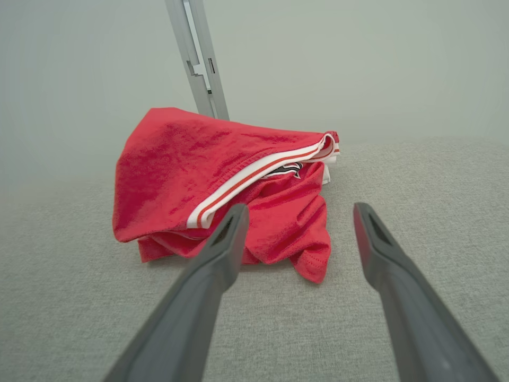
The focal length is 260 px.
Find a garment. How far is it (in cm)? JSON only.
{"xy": [191, 174], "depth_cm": 22.9}
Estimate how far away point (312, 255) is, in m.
0.213
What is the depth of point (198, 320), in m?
0.064
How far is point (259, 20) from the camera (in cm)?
60.1
